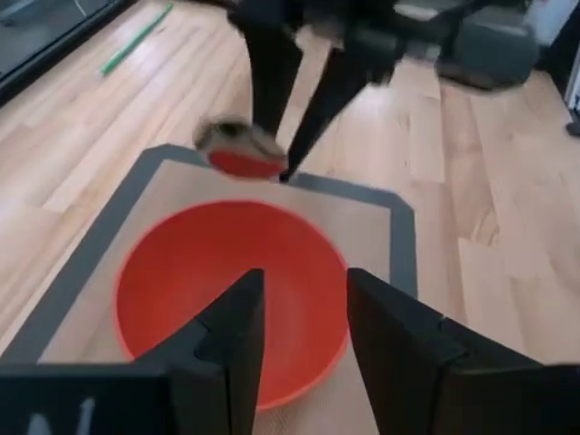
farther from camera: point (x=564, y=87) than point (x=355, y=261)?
Yes.

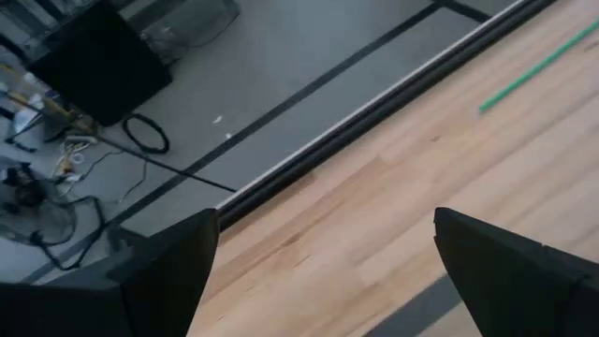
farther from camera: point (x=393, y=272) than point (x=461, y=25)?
No.

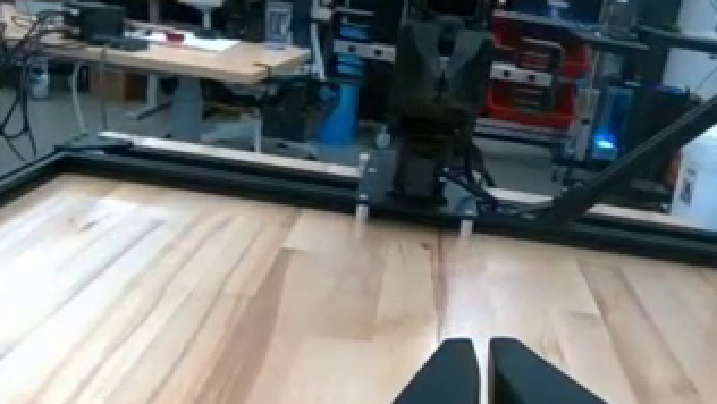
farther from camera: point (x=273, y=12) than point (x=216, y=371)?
Yes.

